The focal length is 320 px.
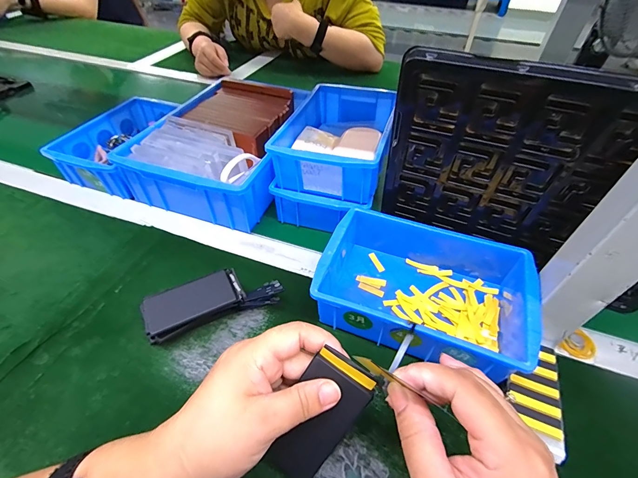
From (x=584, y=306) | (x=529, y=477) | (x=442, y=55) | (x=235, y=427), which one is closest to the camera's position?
(x=529, y=477)

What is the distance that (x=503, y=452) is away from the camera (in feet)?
0.473

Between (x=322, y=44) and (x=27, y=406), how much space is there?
0.830 meters

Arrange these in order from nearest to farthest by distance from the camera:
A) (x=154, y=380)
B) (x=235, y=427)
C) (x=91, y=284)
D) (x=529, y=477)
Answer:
(x=529, y=477) < (x=235, y=427) < (x=154, y=380) < (x=91, y=284)

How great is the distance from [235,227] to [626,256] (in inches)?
15.59

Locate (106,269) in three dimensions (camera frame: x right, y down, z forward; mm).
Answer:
(-258, 37, 394)

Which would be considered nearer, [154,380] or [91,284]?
[154,380]

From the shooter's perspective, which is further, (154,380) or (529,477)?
(154,380)

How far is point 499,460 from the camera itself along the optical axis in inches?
5.66

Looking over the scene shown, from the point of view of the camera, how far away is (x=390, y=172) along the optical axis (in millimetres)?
349

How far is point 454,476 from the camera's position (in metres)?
0.153

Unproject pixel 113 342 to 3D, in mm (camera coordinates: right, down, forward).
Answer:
(-210, 106, 332)

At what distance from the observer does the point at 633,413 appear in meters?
0.299

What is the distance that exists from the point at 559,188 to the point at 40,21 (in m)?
1.756

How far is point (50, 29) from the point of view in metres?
1.155

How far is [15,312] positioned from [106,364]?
139 millimetres

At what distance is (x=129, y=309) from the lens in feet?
1.180

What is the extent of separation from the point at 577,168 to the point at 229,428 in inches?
12.51

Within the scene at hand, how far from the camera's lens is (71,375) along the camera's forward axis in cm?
30.9

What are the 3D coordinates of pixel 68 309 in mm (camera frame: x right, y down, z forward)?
(-275, 77, 356)

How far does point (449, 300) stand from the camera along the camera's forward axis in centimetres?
35.3

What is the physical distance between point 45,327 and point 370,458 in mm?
347
